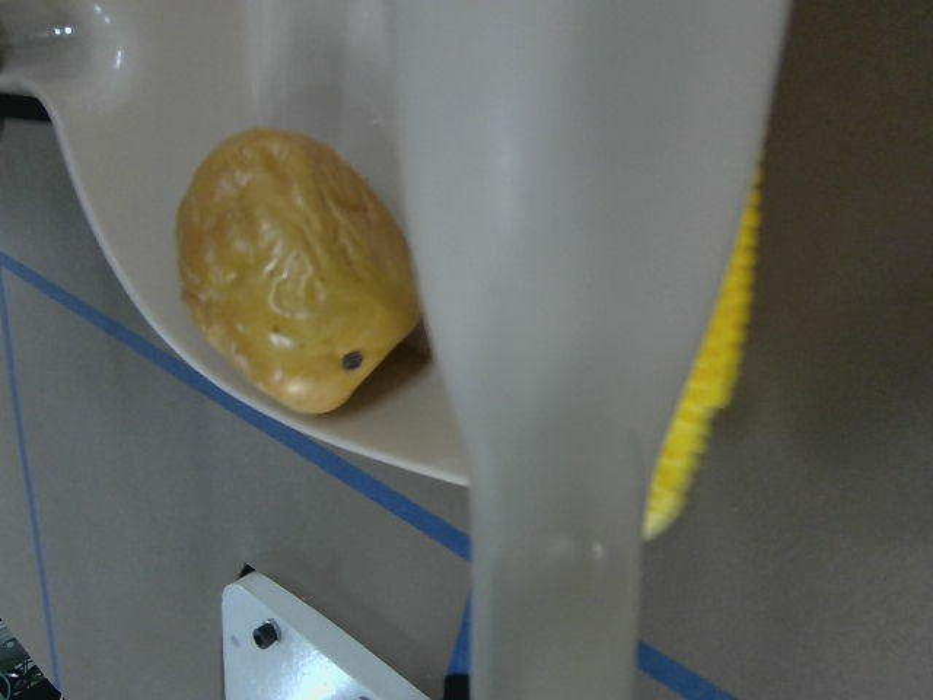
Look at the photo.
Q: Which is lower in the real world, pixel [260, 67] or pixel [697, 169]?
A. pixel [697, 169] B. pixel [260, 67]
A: B
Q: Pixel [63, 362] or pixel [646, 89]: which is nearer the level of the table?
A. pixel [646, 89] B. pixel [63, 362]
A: B
